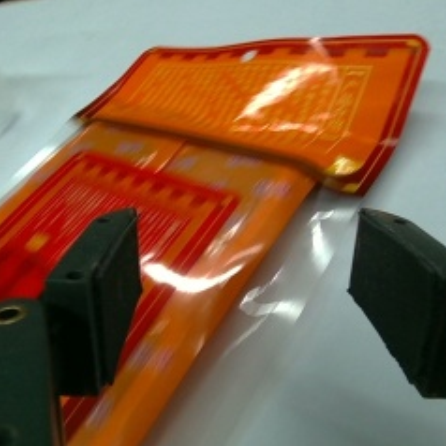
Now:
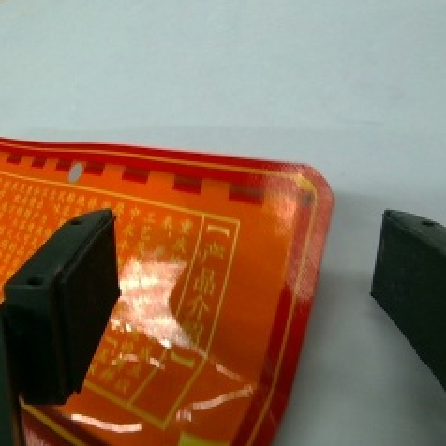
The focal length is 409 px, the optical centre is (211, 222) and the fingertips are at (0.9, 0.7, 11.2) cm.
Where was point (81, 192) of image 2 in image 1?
[255, 64]
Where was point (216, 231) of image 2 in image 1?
[353, 74]
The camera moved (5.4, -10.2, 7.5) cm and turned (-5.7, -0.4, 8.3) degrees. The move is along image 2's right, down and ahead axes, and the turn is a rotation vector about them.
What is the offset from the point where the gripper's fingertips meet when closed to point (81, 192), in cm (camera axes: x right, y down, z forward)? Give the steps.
Same point in image 1: (255, 64)
Lens distortion: small
With the camera's turn undone = (255, 64) rotated by (5.7, 0.4, -8.3) degrees = (233, 10)
Shift in y = 10 − 192 = -182 px
Pixels from centre = 10 − 222 = -212 px
Depth = (focal length × move down − pixels from centre × move ahead) / shift = (409 × (-10.2) − (-212) × 7.5) / (-182) = (-4171.8 − (-1590)) / (-182) = -2581.8 / (-182) = 14.2 cm
Right of the camera = (x − centre x) × depth / focal length = (81 − 211) × 14.2 / 409 = -4.5 cm
Down from the camera = (y − centre y) × depth / focal length = (192 − 222) × 14.2 / 409 = -1.0 cm
Offset = (right, down, depth) − fingertips = (-4.5, -1.0, 14.2) − (0.9, 0.7, 11.2) = (-5.4, -1.7, 3.0) cm
If I closed now, would that point be between the fingertips? no
